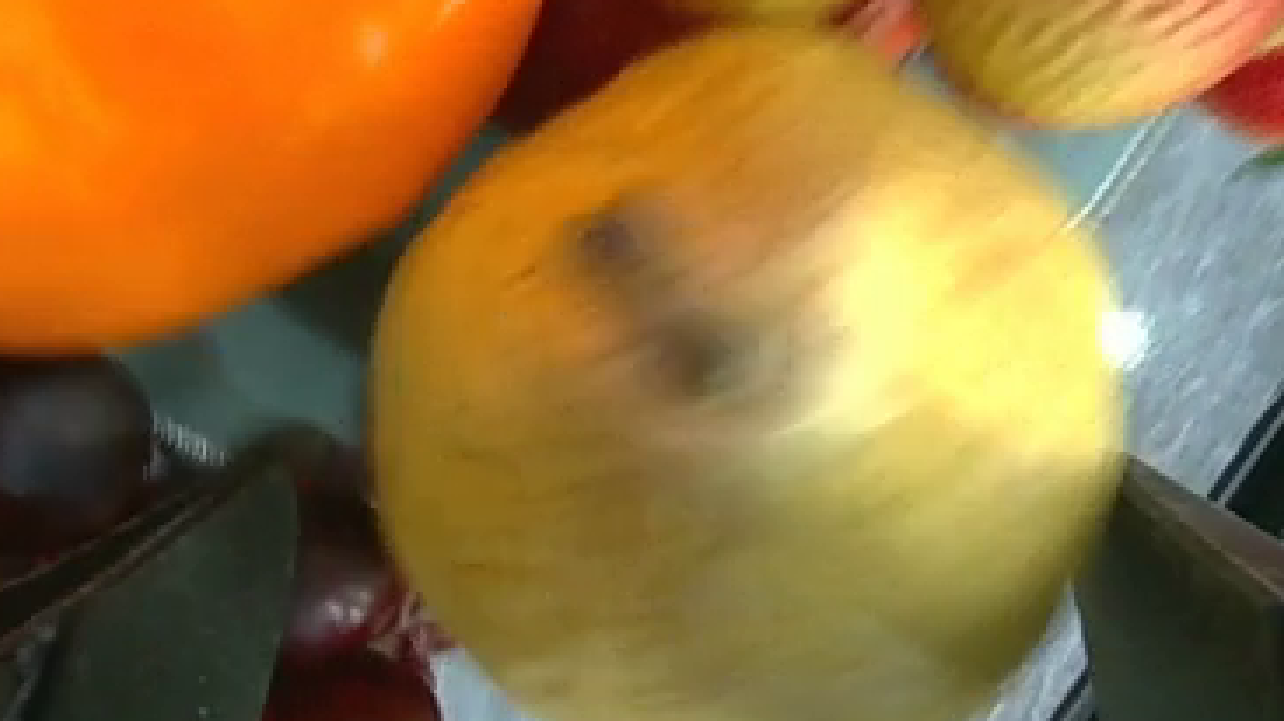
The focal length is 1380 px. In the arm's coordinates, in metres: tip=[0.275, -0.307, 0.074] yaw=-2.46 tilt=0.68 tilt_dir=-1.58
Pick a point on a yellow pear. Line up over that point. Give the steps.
Yellow pear: pixel (739, 407)
Spot straight below the gripper: (679, 487)
Gap right in the image ≈ -0.011 m, ignoring height (the point only appears right of the landing spot because of the viewpoint)
Gap up in the image ≈ 0.024 m
Image right, in the arm's axes = (cos(yaw), sin(yaw)) = (cos(-2.46), sin(-2.46)) = (-0.777, -0.630)
Image up, in the arm's axes = (-sin(yaw), cos(yaw)) = (0.630, -0.777)
Move = gap right * image right + gap up * image up = -0.011 * (-0.777, -0.630) + 0.024 * (0.630, -0.777) = (0.024, -0.012) m
Goal = tip + move = (0.275, -0.307) + (0.024, -0.012) = (0.299, -0.319) m
Distance to move = sqrt(0.024^2 + (-0.012)^2) = 0.027 m
Lined up before moving (within 0.02 m)? 0.027 >= 0.02, so no
